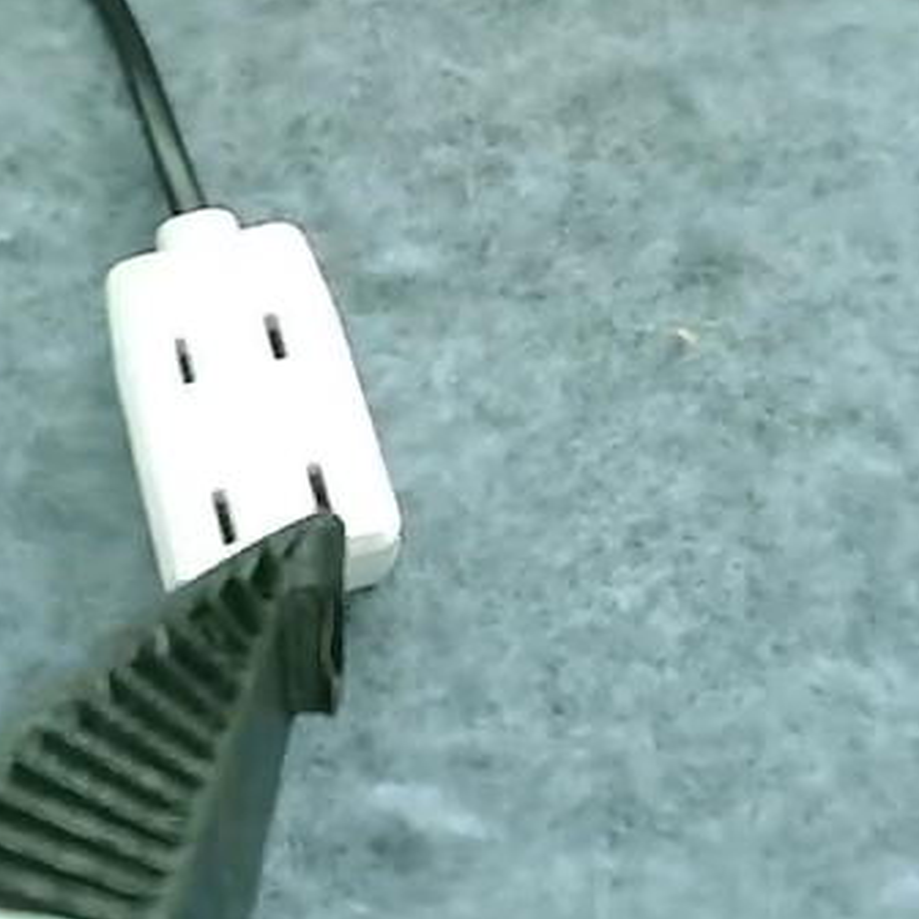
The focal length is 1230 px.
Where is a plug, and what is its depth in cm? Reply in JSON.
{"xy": [250, 433], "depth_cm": 15.5}
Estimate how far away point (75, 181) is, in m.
0.193
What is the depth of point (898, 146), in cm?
19.9
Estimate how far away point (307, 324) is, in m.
0.162
